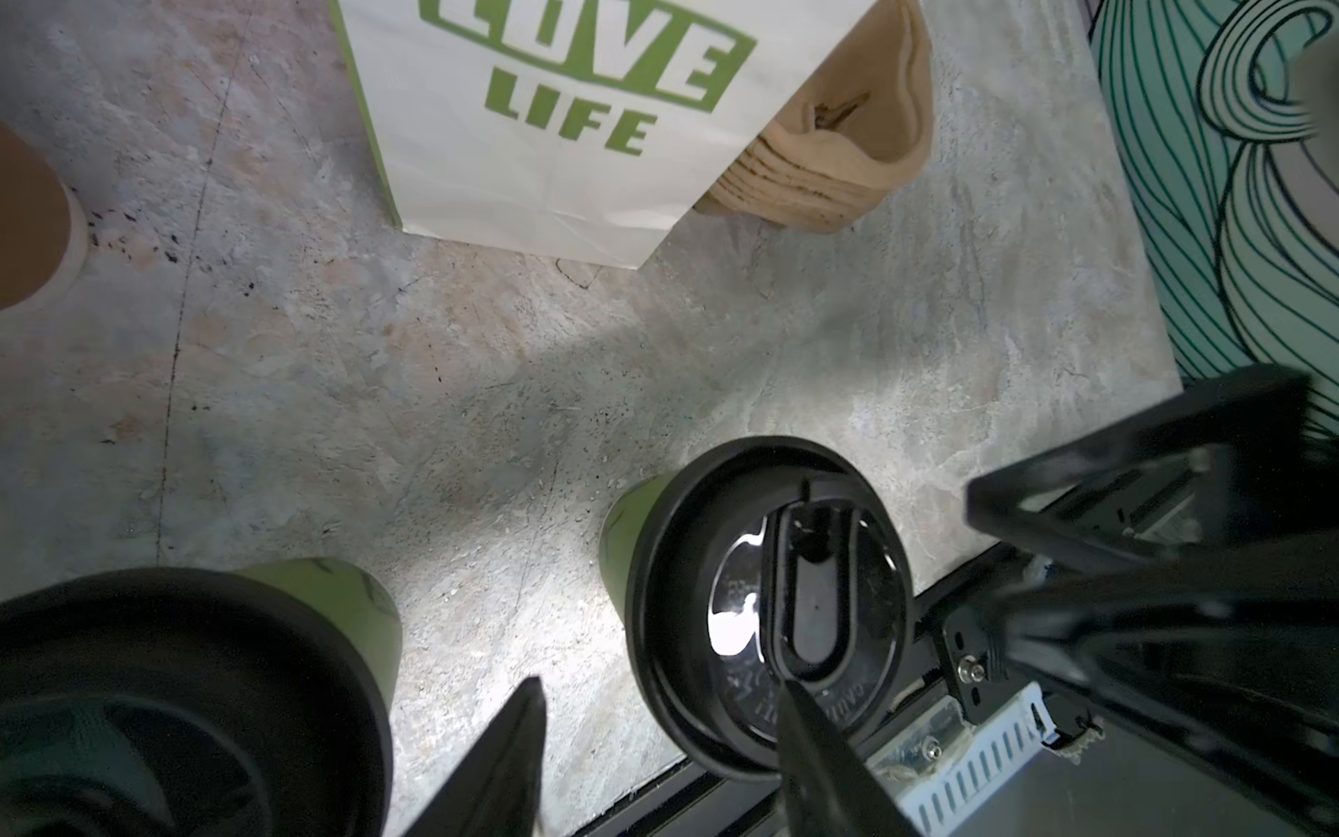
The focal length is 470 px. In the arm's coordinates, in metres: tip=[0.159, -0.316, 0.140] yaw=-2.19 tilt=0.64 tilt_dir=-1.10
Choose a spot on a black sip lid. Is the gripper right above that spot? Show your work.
Black sip lid: pixel (769, 582)
Spot straight below the gripper: (621, 656)
Offset right in the picture ≈ 0.034 m
Offset up in the picture ≈ 0.018 m
Picture right, in the arm's axes = (cos(yaw), sin(yaw)) = (cos(-2.19), sin(-2.19)) = (-0.580, -0.814)
Picture up, in the arm's axes = (-sin(yaw), cos(yaw)) = (0.814, -0.580)
Move = offset right * picture right + offset up * picture up = 0.034 * (-0.580, -0.814) + 0.018 * (0.814, -0.580) = (-0.005, -0.038) m
New position = tip + move = (0.159, -0.316) + (-0.005, -0.038) = (0.154, -0.354) m
Distance to move = sqrt((-0.005)^2 + (-0.038)^2) = 0.038 m
Lined up (within 0.02 m)? 0.038 >= 0.02, so no
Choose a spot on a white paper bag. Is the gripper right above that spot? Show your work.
White paper bag: pixel (555, 120)
Spot straight below the gripper: (621, 656)
Offset right in the picture ≈ -0.018 m
Offset up in the picture ≈ 0.135 m
Picture right, in the arm's axes = (cos(yaw), sin(yaw)) = (cos(-2.19), sin(-2.19)) = (-0.580, -0.814)
Picture up, in the arm's axes = (-sin(yaw), cos(yaw)) = (0.814, -0.580)
Move = offset right * picture right + offset up * picture up = -0.018 * (-0.580, -0.814) + 0.135 * (0.814, -0.580) = (0.120, -0.064) m
New position = tip + move = (0.159, -0.316) + (0.120, -0.064) = (0.279, -0.380) m
Distance to move = sqrt(0.120^2 + (-0.064)^2) = 0.136 m
Lined up (within 0.02 m)? 0.136 >= 0.02, so no
